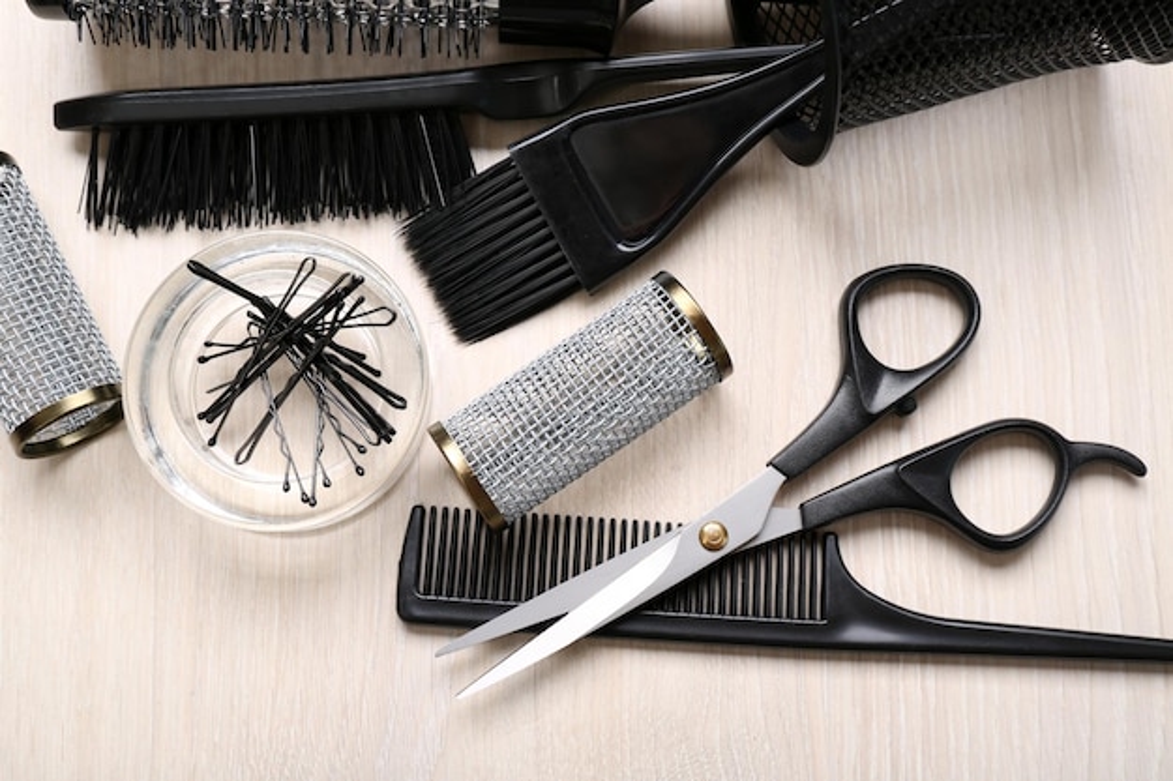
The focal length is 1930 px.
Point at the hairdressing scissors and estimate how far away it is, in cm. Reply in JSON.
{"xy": [825, 508], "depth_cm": 46.4}
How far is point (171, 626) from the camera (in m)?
0.472
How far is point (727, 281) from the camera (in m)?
0.483
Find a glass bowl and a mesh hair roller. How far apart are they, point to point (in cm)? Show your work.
Glass bowl: pixel (267, 388), depth ≈ 46.3 cm
Mesh hair roller: pixel (583, 401), depth ≈ 45.2 cm
Offset in the image plane ≈ 7.6 cm
Depth offset = 46.3 - 45.2 = 1.1 cm
Straight-line distance = sqrt(offset in the image plane^2 + depth offset^2) = sqrt(7.6^2 + 1.1^2) = 7.7 cm
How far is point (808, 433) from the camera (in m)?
0.467
